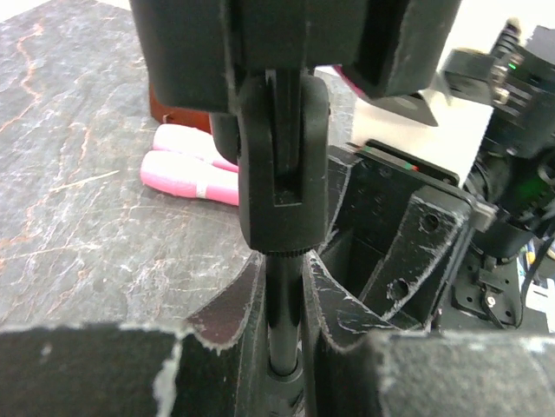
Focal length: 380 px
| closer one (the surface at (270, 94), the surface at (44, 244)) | surface at (270, 94) |
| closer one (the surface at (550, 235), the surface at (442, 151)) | surface at (442, 151) |
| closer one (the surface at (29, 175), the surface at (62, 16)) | surface at (29, 175) |
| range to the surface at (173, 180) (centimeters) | 39 |
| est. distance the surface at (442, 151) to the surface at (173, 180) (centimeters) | 29 |
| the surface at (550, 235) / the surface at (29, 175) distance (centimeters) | 52 |
